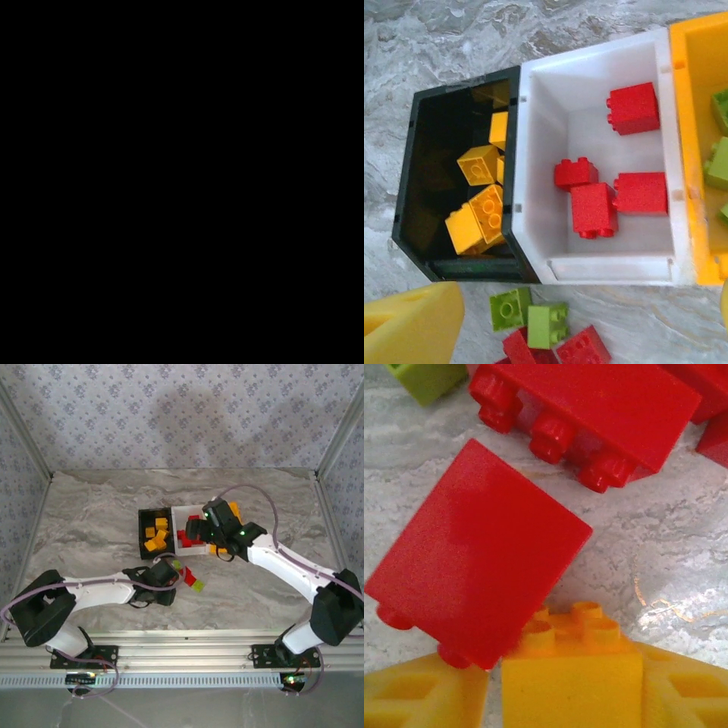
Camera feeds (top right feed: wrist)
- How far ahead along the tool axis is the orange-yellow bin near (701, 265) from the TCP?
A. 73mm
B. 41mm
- A. 73mm
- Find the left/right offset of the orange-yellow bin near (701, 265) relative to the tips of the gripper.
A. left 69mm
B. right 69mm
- B. right 69mm
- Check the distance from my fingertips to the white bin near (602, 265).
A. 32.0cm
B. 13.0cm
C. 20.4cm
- B. 13.0cm
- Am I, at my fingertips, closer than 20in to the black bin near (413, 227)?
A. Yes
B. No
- A. Yes
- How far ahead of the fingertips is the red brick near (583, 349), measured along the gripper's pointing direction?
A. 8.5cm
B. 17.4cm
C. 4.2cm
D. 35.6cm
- A. 8.5cm
